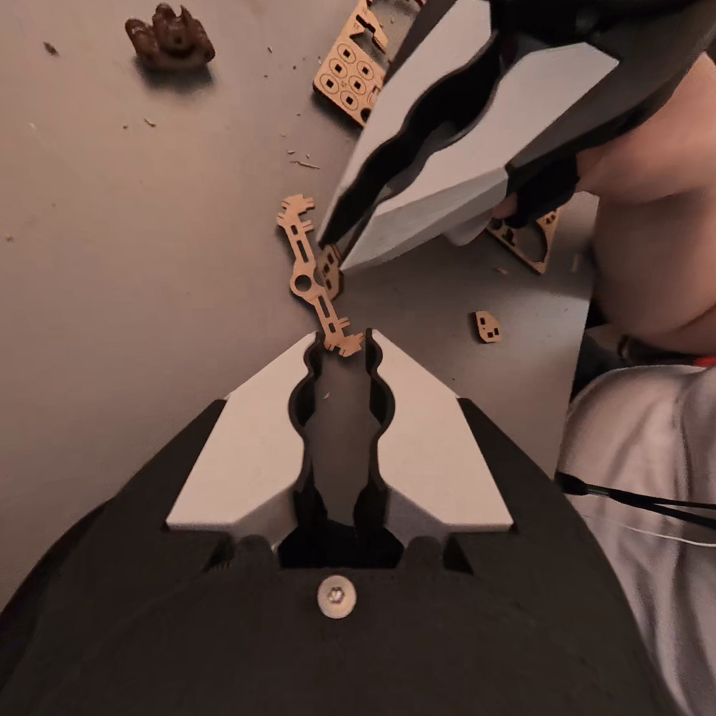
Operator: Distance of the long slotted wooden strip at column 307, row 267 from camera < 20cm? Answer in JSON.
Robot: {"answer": true}
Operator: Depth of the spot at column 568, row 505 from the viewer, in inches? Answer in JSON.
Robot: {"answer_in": 2.7}
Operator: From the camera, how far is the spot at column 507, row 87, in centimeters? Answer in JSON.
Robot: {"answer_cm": 11.4}
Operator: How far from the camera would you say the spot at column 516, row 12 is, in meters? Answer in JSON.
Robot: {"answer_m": 0.123}
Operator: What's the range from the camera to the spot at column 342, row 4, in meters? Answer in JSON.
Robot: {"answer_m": 0.192}
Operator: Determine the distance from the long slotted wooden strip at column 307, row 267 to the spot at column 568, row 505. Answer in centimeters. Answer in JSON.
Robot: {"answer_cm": 13.0}
